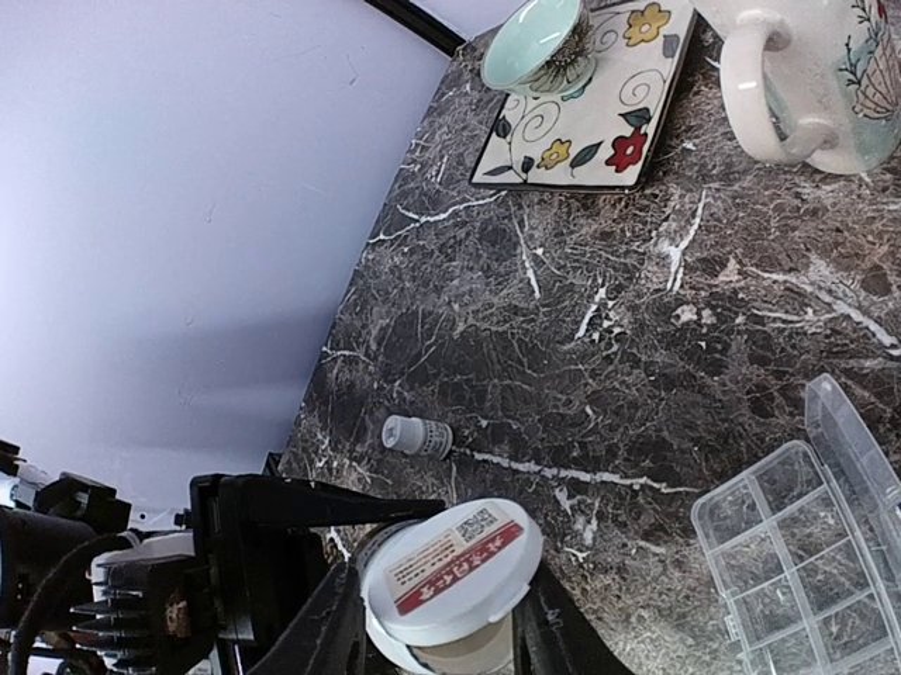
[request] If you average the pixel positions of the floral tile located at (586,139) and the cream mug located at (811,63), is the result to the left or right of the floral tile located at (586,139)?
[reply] Right
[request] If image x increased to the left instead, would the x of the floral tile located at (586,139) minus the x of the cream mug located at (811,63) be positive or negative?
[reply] Positive
